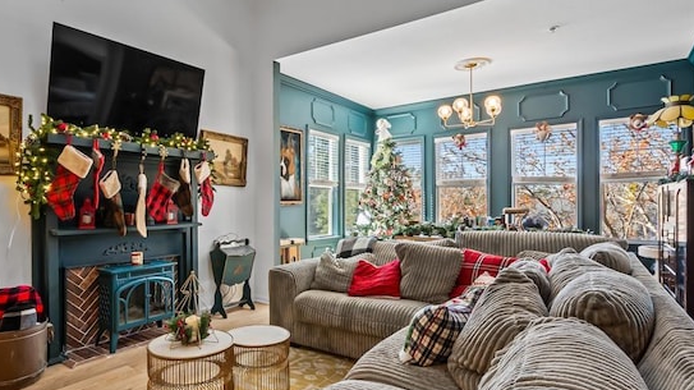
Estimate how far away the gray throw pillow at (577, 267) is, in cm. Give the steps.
Endpoints: (551, 296), (606, 267)
True span: about 27.8 cm
Span in pixels = sqrt((606 - 551)^2 + (296 - 267)^2) = 62 px
Focal length: about 420 px
Distance = focal length * true span / span in pixels = 420 * 27.8 / 62 = 188.3 cm
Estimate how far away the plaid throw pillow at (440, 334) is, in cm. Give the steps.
Endpoints: (448, 301), (417, 365)
True span: about 30.0 cm
Span in pixels = sqrt((448 - 417)^2 + (365 - 301)^2) = 71 px
Distance = focal length * true span / span in pixels = 420 * 30.0 / 71 = 177.5 cm
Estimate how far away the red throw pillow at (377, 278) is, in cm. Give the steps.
Endpoints: (350, 278), (400, 278)
True span: about 37.4 cm
Span in pixels = 400 - 350 = 50 px
Distance = focal length * true span / span in pixels = 420 * 37.4 / 50 = 314.2 cm
